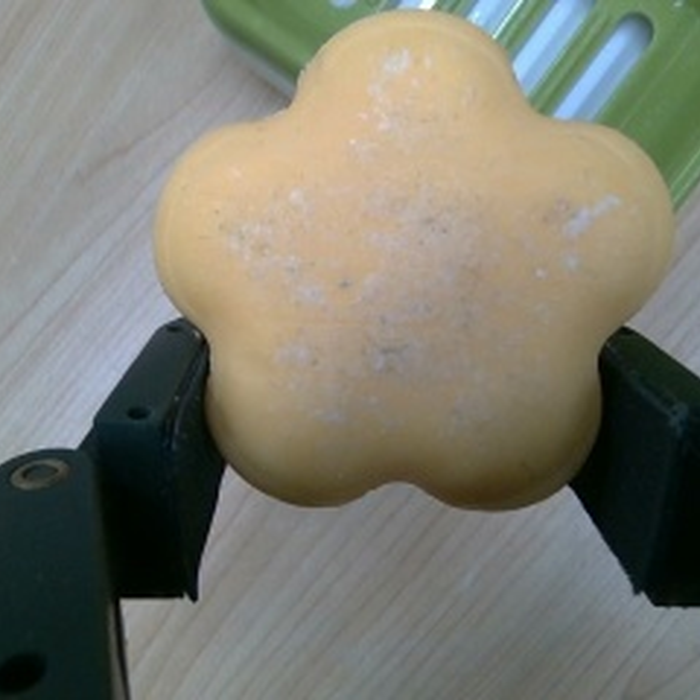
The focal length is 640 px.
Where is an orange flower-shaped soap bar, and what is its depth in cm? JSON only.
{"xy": [415, 234], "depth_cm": 6.1}
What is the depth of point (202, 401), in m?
0.07
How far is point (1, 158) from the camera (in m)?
0.18
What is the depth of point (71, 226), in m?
0.19
